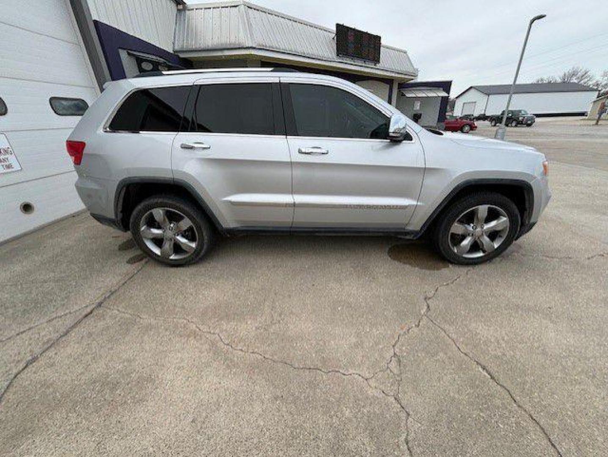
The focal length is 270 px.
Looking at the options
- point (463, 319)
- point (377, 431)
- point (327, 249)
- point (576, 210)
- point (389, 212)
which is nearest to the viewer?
point (377, 431)

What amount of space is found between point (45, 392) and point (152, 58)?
23.3ft

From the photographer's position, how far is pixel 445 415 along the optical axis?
1.53 meters

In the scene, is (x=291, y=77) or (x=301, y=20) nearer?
(x=291, y=77)

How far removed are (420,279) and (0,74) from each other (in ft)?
19.4

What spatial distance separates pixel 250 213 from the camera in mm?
2715

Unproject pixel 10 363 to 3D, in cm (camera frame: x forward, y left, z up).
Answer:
(189, 206, -95)

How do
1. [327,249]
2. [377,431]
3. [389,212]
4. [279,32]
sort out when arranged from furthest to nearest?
1. [279,32]
2. [327,249]
3. [389,212]
4. [377,431]

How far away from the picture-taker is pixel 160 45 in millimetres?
7004

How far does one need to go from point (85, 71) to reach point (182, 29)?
432cm

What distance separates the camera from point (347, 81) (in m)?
2.62

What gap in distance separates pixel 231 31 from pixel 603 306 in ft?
32.8

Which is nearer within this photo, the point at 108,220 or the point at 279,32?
the point at 108,220

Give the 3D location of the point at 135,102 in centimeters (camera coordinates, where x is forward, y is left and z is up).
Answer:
(256, 160, 120)

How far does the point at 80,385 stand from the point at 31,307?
130cm

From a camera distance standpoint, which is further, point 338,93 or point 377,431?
point 338,93

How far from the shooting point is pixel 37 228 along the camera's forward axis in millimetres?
4094

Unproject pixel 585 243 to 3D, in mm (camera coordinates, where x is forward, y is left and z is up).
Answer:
(3412, -3565, -190)

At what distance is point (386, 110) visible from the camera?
8.26ft

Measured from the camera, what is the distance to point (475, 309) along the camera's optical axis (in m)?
2.34

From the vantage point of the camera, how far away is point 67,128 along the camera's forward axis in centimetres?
452

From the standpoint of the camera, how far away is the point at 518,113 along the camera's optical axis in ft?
106

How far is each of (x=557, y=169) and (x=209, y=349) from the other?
1032 cm
